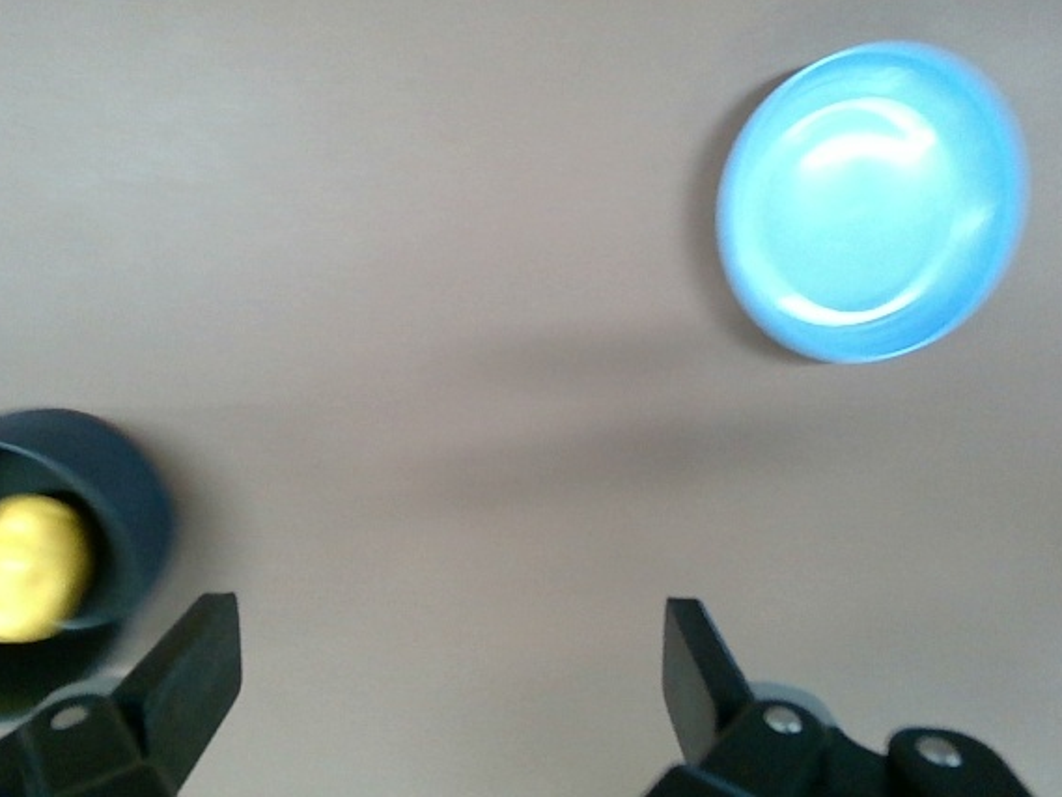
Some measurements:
Input: Before I pick it up, is the plate at pixel <872, 202> wider than 40 centimetres?
Output: No.
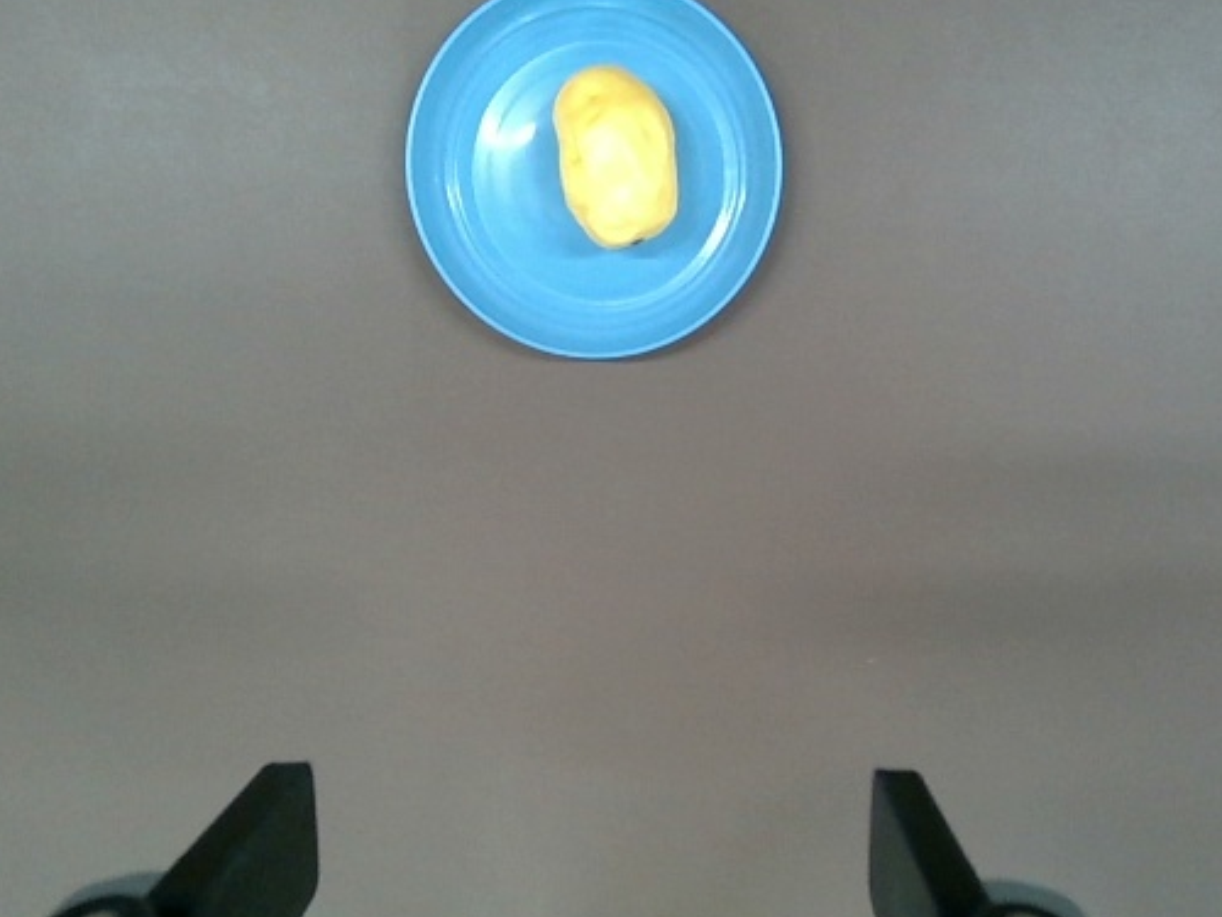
Input: Before I pick it up, is the potato at pixel <617, 157> wider than 3.2 centimetres?
Output: Yes.
